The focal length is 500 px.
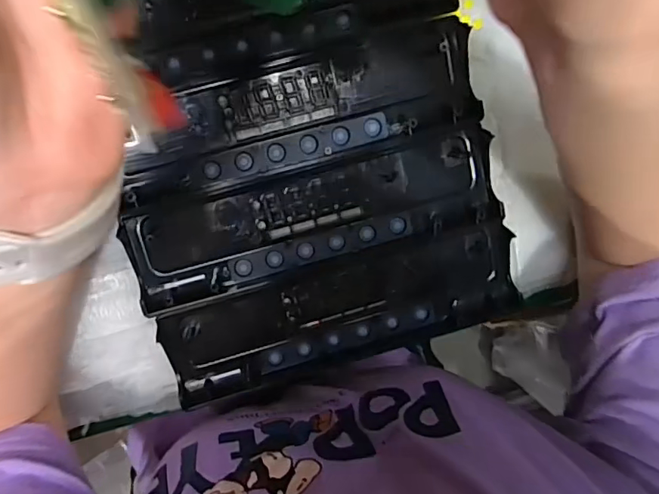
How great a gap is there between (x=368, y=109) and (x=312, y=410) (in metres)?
0.197

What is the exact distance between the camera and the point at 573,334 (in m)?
0.332

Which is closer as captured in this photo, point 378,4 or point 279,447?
point 279,447

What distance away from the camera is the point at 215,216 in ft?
1.079

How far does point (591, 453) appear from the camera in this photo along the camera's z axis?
9.99 inches

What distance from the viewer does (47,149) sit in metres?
0.123

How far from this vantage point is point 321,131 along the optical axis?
0.330 m

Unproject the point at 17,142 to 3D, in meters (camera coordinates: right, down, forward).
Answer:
(-0.075, -0.025, 0.116)

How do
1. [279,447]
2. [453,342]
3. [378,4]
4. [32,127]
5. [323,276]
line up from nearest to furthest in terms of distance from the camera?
1. [32,127]
2. [279,447]
3. [378,4]
4. [323,276]
5. [453,342]

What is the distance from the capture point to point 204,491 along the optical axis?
0.254 m

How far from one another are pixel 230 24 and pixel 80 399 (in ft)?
0.894

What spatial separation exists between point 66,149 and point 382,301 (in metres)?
0.264

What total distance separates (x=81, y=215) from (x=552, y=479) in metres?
0.233

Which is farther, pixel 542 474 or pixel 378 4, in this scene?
pixel 378 4

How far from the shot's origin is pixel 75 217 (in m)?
0.146

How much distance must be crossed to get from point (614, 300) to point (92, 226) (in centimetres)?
28.0

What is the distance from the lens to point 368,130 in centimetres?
33.5

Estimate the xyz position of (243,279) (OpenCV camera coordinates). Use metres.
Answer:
(-0.059, 0.022, 0.340)

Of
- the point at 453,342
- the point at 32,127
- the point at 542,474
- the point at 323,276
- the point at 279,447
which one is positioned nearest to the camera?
the point at 32,127

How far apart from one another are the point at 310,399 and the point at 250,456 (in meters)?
0.072

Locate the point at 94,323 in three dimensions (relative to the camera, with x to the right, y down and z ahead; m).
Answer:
(-0.157, 0.051, 0.326)

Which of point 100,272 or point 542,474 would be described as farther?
point 100,272

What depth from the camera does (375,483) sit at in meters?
0.242
